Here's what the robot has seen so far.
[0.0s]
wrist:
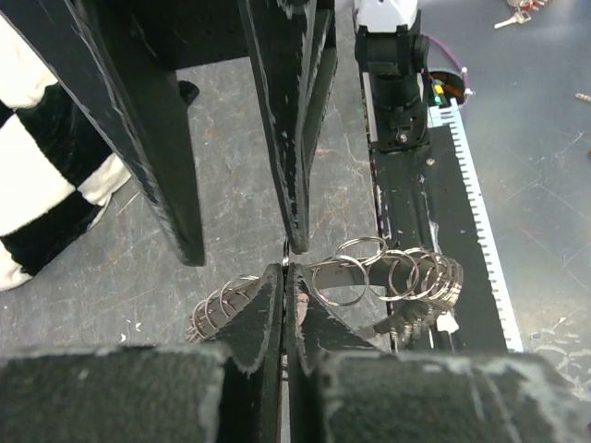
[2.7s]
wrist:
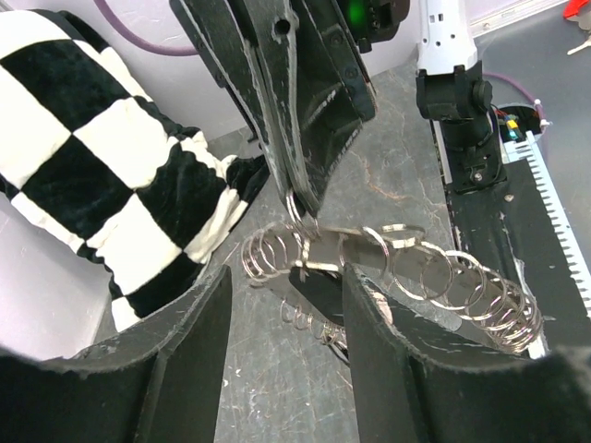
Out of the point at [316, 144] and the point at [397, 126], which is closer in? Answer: The point at [316, 144]
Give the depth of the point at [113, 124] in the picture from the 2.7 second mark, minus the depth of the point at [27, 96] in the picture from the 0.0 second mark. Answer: 134 mm
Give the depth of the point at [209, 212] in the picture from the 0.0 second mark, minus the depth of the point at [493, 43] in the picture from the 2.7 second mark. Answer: -117 mm
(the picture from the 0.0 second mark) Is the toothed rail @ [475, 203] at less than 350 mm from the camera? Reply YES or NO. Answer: NO
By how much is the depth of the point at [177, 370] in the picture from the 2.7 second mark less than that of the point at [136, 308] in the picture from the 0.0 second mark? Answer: 471 mm
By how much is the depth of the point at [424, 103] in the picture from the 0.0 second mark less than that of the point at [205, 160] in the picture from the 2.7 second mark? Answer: 176 mm
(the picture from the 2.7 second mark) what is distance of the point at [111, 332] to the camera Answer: ~777 mm
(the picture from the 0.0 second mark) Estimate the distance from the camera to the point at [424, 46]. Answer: ~491 mm
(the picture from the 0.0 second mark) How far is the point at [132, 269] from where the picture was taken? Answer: ~583 mm
